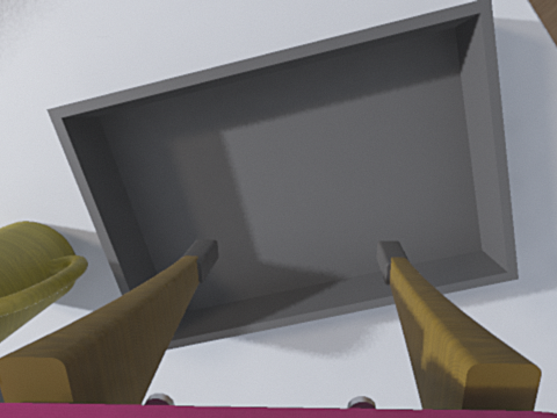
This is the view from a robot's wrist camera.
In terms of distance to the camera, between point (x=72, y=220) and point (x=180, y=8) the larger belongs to point (x=72, y=220).
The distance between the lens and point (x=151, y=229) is 0.291 metres.
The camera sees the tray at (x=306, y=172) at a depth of 0.268 metres.
